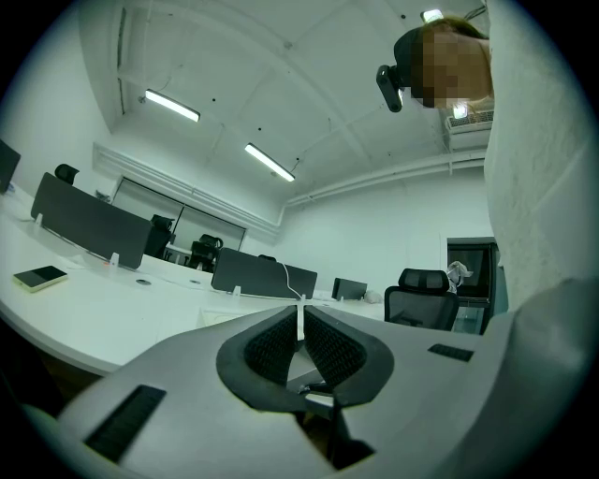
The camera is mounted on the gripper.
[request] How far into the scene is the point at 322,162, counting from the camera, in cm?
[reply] 297.4 centimeters.
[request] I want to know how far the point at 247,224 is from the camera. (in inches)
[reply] 147.0 inches.
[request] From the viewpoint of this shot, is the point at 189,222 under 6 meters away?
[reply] Yes.
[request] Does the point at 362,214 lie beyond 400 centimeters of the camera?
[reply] No.
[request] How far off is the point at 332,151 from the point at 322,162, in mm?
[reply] 401 millimeters.
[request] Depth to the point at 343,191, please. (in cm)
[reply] 302.8 centimeters.
